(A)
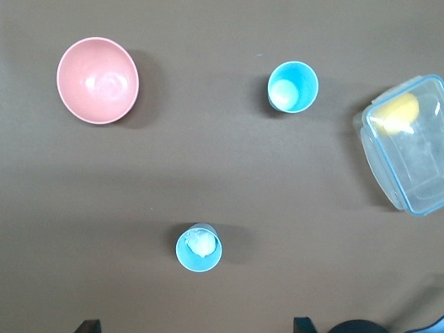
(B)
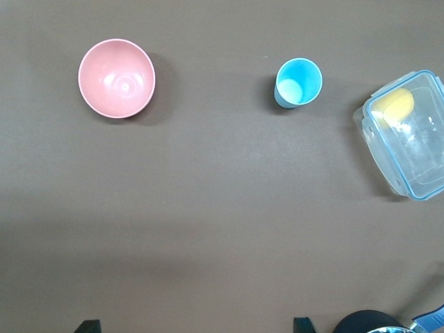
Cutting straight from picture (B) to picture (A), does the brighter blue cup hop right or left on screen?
Left
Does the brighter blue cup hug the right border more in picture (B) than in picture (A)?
Yes
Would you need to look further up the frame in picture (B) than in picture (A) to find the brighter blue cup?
Yes
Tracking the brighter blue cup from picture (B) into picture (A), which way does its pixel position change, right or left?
Left
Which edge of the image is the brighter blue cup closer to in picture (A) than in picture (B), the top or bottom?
Bottom
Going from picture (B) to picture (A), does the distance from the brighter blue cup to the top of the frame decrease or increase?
Increase
